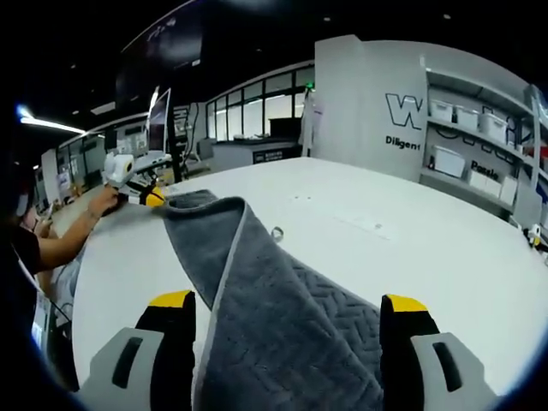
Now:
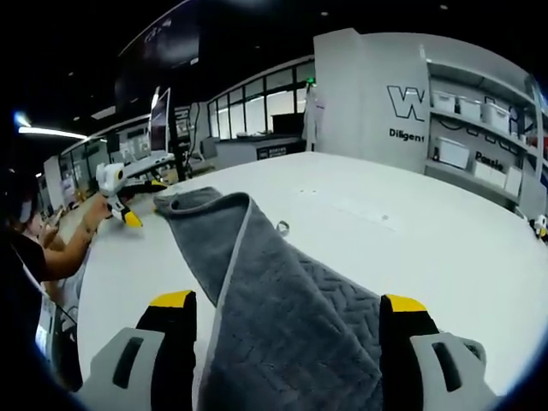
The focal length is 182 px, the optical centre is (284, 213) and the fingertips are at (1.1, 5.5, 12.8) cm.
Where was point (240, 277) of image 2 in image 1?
[235, 281]
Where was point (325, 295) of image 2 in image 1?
[317, 301]
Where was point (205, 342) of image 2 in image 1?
[201, 344]
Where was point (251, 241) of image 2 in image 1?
[246, 246]
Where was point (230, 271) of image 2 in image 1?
[225, 276]
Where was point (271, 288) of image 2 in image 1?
[264, 294]
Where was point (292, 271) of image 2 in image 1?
[285, 276]
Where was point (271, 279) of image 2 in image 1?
[264, 284]
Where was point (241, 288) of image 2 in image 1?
[236, 292]
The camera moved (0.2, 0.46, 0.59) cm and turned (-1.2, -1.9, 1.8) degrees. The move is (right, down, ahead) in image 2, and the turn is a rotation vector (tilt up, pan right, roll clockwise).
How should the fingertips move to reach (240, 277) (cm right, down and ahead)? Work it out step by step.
In image 1: (235, 281)
Lens distortion: small
With the camera's turn undone = (235, 281) rotated by (1.2, 1.9, -1.8) degrees = (244, 278)
Shift in x = 244 - 240 = 4 px, too small to triangulate
Depth: about 20.1 cm
Right of the camera: about -5.1 cm
Down from the camera: about 7.5 cm
From the fingertips = (right, down, depth) - fingertips = (-5.1, 7.5, 20.1) - (1.1, 5.5, 12.8) = (-6.2, 2.0, 7.3) cm
Between the fingers? no
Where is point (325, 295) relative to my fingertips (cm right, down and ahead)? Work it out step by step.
In image 1: (317, 301)
Lens distortion: small
With the camera's turn undone = (317, 301) rotated by (1.2, 1.9, -1.8) degrees = (326, 296)
Shift in x = 326 - 325 = 1 px, too small to triangulate
Depth: about 18.6 cm
Right of the camera: about 4.7 cm
Down from the camera: about 9.3 cm
From the fingertips = (right, down, depth) - fingertips = (4.7, 9.3, 18.6) - (1.1, 5.5, 12.8) = (3.6, 3.8, 5.8) cm
Between the fingers? no
